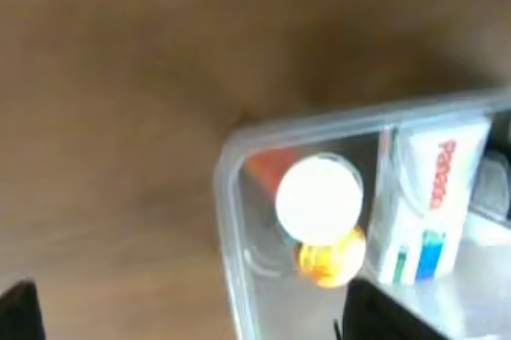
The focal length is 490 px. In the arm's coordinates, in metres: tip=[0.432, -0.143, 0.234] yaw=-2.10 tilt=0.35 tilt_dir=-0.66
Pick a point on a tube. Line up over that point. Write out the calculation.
Tube: at (431, 210)
Going straight down, the gripper lands at: (180, 141)
Error right in the image ≈ 0.147 m
Error up in the image ≈ -0.033 m
Image right, in the arm's axes = (cos(yaw), sin(yaw)) = (cos(-2.10), sin(-2.10)) = (-0.505, -0.863)
Image up, in the arm's axes = (-sin(yaw), cos(yaw)) = (0.863, -0.505)
Move = error right * image right + error up * image up = 0.147 * (-0.505, -0.863) + (-0.033) * (0.863, -0.505) = (-0.103, -0.110) m
Goal = tip + move = (0.432, -0.143) + (-0.103, -0.110) = (0.329, -0.253) m
Length of the move = sqrt((-0.103)^2 + (-0.110)^2) = 0.151 m
Lined up before the move (within 0.02 m)? 0.151 >= 0.02, so no
